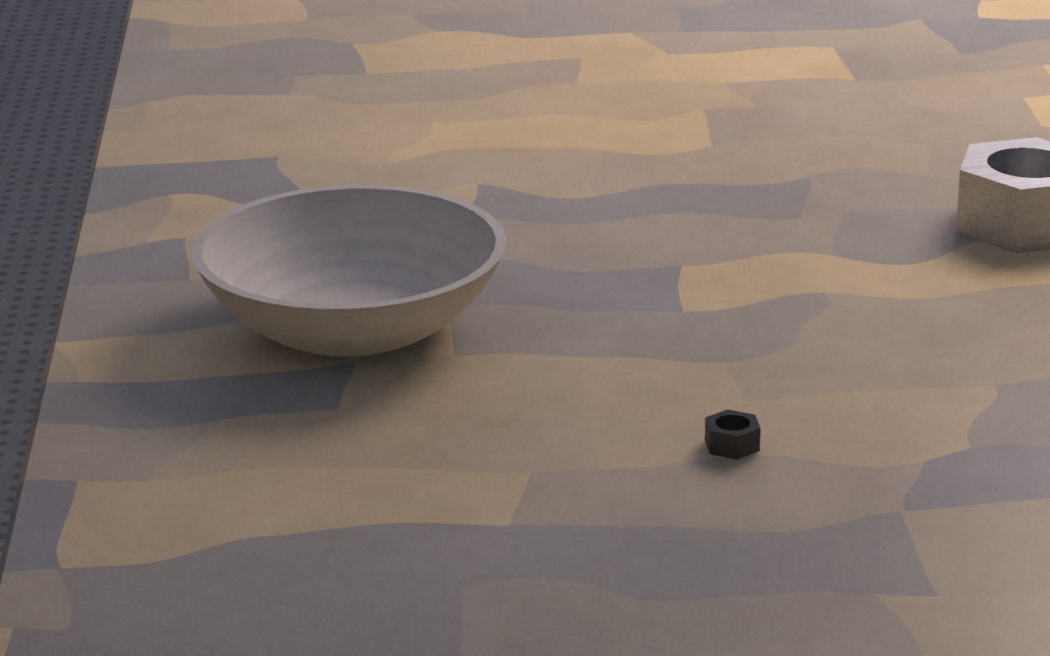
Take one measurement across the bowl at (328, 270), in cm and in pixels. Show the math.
Real span ≈ 8.0 cm
Edge pixels: (198, 270), (494, 270)
Span in pixels = 494 - 198 = 296 px
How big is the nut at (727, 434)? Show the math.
Real span ≈ 1.4 cm
Edge pixels: (705, 434), (760, 434)
Span in pixels = 760 - 705 = 55 px
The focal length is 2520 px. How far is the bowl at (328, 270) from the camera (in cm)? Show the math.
Depth = focal length × real span / span in pixels = 2520 × 8.0 / 296 = 68.1 cm
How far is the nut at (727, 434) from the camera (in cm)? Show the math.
Depth = focal length × real span / span in pixels = 2520 × 1.4 / 55 = 64.1 cm
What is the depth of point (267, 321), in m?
0.669
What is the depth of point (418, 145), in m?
0.834
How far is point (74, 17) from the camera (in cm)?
357.2
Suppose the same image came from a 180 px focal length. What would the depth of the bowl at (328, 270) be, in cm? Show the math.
Depth = focal length × real span / span in pixels = 180 × 8.0 / 296 = 4.9 cm
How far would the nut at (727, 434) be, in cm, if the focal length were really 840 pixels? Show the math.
Depth = focal length × real span / span in pixels = 840 × 1.4 / 55 = 21.4 cm
